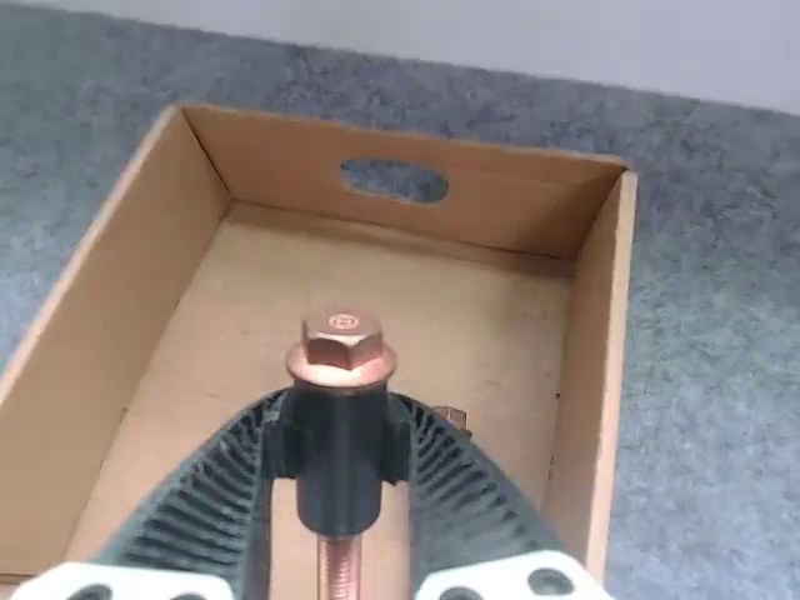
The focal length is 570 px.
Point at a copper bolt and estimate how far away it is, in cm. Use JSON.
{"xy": [343, 353], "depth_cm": 10.4}
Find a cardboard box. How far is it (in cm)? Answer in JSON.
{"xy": [229, 230], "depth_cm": 28.7}
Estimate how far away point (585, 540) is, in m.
0.15
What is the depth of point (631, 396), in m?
0.23
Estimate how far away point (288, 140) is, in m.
0.24
